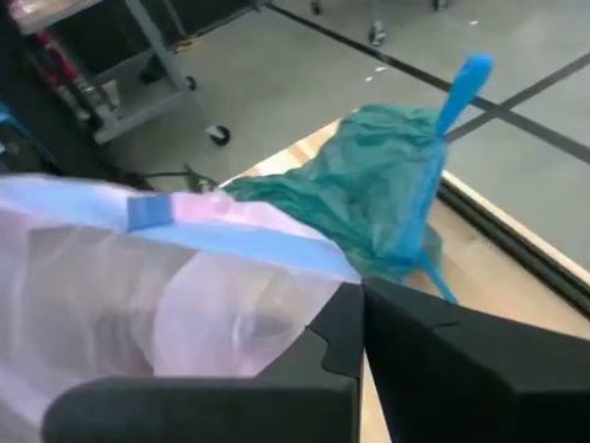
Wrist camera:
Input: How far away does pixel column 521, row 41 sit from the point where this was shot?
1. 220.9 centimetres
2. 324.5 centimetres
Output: 1
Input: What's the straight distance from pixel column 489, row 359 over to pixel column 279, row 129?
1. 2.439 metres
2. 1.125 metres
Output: 1
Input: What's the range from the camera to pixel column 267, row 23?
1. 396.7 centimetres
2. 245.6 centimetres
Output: 1
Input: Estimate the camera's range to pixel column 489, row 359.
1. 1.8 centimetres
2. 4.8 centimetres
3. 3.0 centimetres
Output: 2
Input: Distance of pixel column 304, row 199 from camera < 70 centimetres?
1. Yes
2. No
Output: 1
